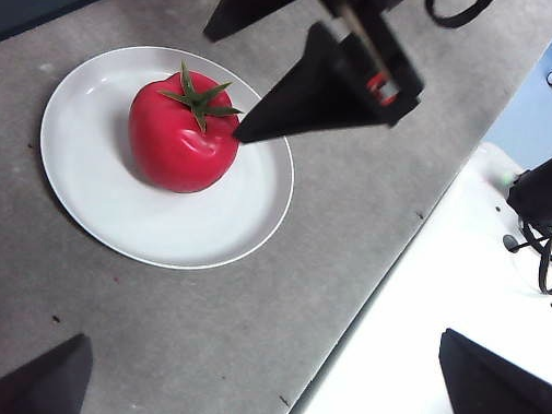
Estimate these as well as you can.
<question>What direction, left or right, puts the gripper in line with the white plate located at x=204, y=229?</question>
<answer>left</answer>
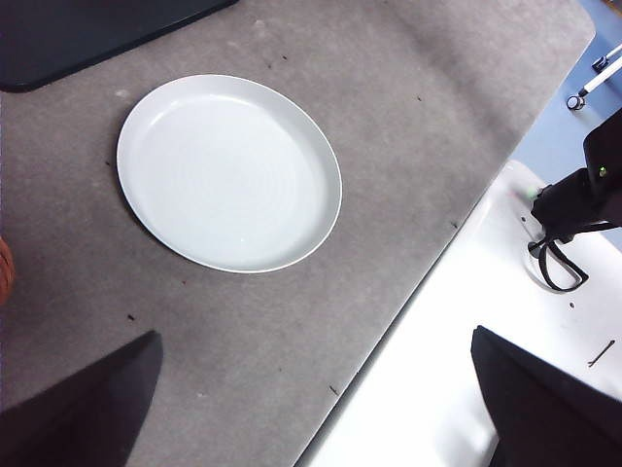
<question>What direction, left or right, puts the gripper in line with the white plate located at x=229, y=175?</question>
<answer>left</answer>
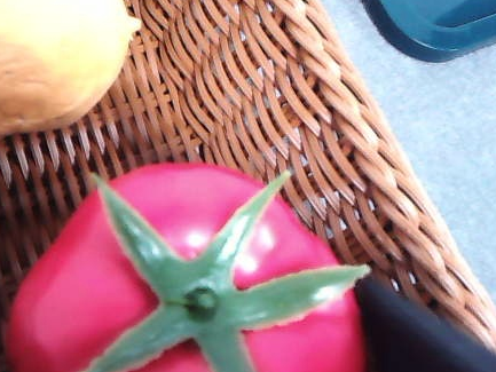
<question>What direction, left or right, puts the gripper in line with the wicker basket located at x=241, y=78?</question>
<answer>right</answer>
